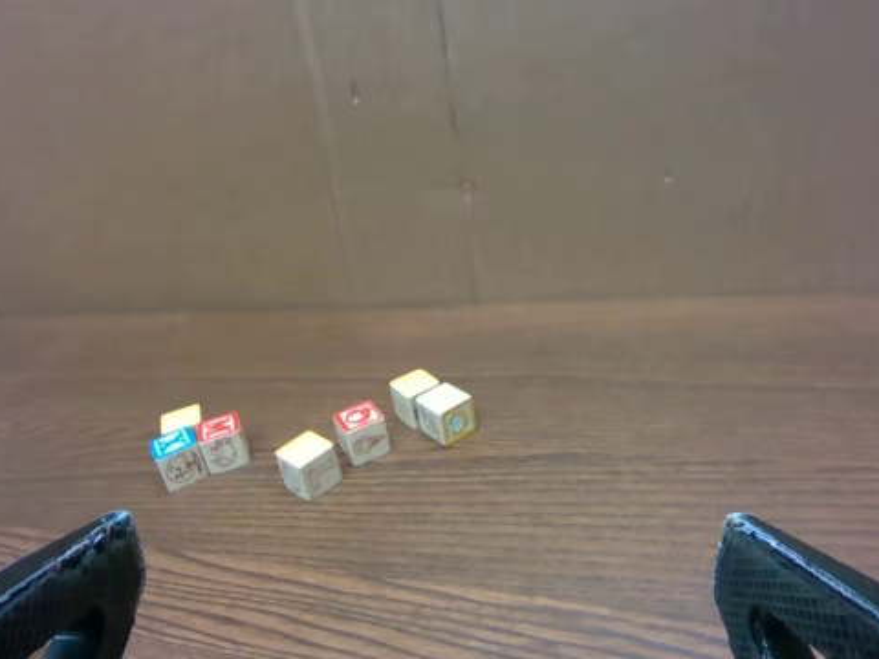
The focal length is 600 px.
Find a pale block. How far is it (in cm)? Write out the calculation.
Position in the image: (306, 456)
Opposite edges: (293, 439), (327, 491)
Apparent size = √((327 − 293)² + (491 − 439)²) = 62 px
Real size ≈ 4.2 cm
Distance = focal length × real size / apparent size = 600 × 4.2 / 62 = 40.6 cm
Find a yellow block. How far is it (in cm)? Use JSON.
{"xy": [184, 418], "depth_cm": 46.4}
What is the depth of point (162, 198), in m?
0.733
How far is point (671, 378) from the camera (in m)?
0.460
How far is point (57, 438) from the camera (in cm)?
53.1
